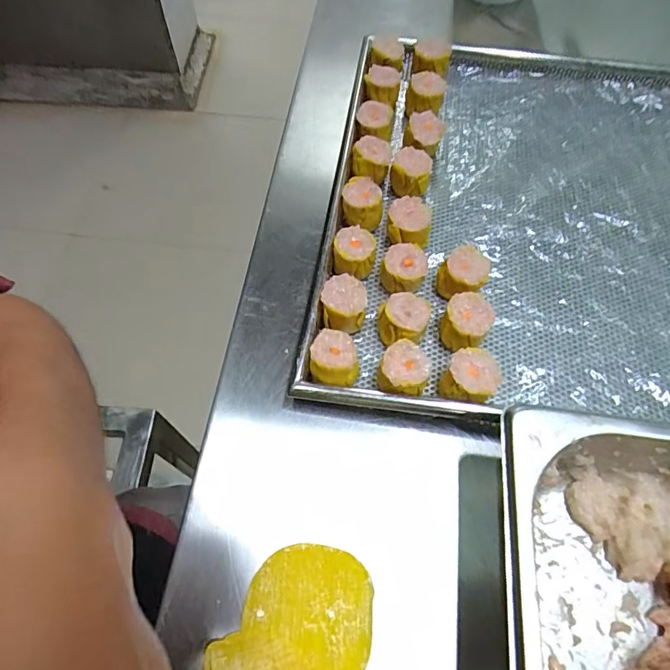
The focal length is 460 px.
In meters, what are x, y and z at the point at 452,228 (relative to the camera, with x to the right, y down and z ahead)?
(0.107, -0.097, 0.421)

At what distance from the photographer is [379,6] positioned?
801mm

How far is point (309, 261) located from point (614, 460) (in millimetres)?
267

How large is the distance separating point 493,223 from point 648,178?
0.553 feet

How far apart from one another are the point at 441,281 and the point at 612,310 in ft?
0.47

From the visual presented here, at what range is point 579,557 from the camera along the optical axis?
0.29 metres

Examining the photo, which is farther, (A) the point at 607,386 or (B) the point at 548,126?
(B) the point at 548,126

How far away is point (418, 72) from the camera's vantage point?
478mm

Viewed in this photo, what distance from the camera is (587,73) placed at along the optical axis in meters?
0.50

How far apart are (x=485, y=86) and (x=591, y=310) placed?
11.28 inches

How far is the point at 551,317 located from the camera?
1.240ft

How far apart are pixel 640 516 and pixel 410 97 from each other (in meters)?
0.41

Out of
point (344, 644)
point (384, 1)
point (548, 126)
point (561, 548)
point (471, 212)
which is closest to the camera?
point (344, 644)

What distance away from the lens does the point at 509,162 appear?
1.483ft

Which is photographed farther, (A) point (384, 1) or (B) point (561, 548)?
(A) point (384, 1)

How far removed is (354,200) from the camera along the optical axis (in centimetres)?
39.8

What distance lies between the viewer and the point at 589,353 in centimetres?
36.0

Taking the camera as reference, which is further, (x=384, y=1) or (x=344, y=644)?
(x=384, y=1)

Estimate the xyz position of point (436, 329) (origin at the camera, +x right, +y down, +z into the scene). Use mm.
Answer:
(81, -4, 369)

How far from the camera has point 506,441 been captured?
10.37 inches

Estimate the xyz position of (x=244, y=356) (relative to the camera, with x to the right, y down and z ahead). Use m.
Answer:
(-0.070, 0.017, 0.359)

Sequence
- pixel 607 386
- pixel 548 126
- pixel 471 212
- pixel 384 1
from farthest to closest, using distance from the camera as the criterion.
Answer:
pixel 384 1
pixel 548 126
pixel 471 212
pixel 607 386

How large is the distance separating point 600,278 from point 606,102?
23.1cm
